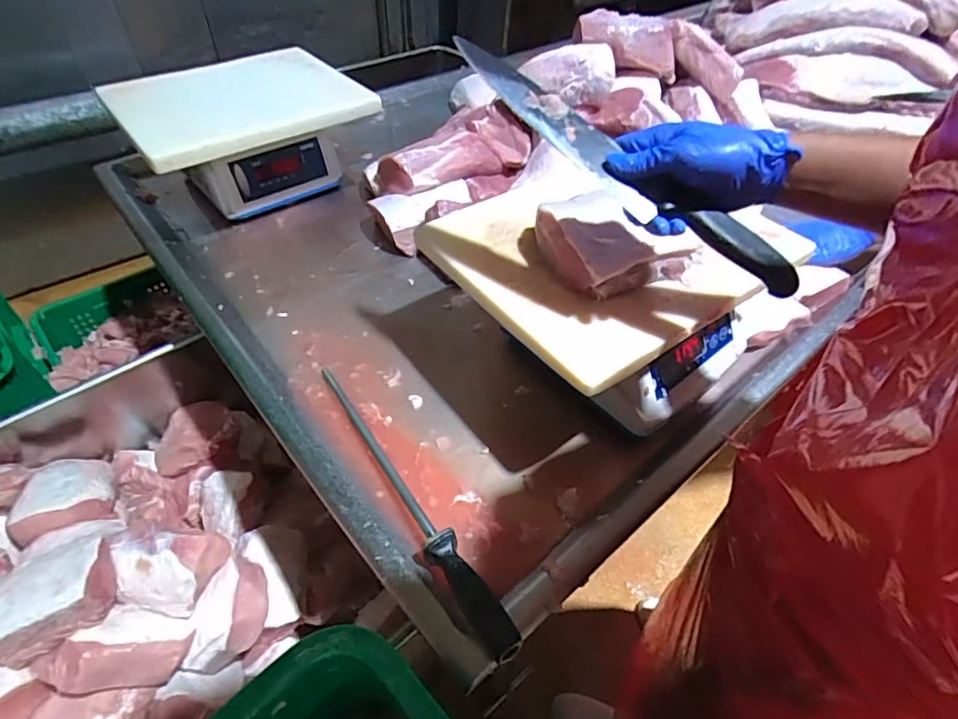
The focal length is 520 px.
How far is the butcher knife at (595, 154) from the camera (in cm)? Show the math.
Opposite edges: (462, 56), (798, 288)
True span across the view ~ 35.7 cm
Span in pixels = sqrt((798 - 462)**2 + (288 - 56)**2) = 408 px
Distance = focal length * true span / span in pixels = 520 * 35.7 / 408 = 45.5 cm
